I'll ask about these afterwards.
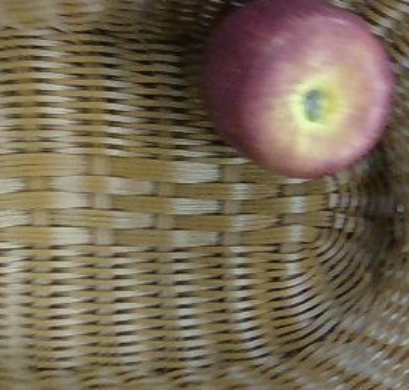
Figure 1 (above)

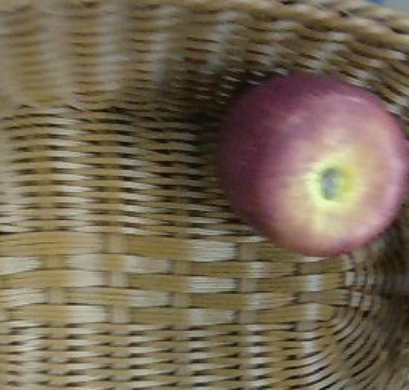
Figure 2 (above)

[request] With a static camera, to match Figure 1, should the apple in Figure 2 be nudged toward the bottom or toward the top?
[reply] toward the top
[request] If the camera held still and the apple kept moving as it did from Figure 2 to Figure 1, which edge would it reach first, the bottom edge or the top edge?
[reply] the top edge
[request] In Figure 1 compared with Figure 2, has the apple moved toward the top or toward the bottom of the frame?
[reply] toward the top
